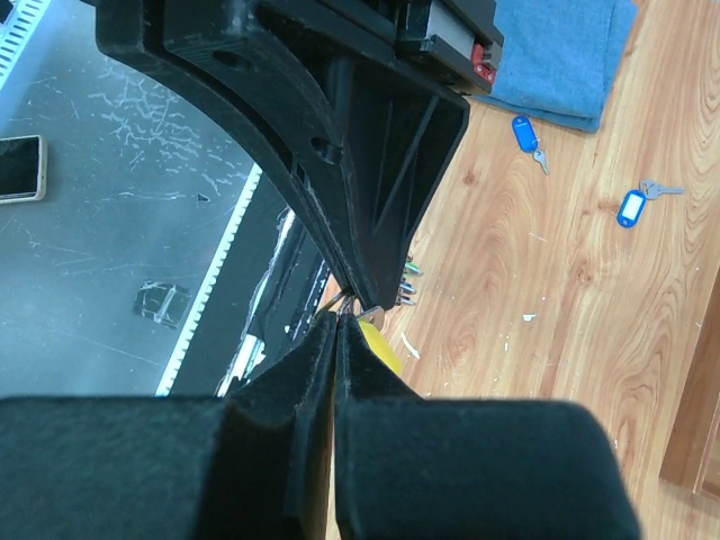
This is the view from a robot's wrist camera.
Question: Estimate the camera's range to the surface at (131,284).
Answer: 0.494 m

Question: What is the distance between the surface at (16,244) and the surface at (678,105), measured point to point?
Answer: 0.815 m

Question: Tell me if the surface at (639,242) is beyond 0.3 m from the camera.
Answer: Yes

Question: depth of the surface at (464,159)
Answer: 0.525 m

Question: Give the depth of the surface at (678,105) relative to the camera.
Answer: 0.539 m

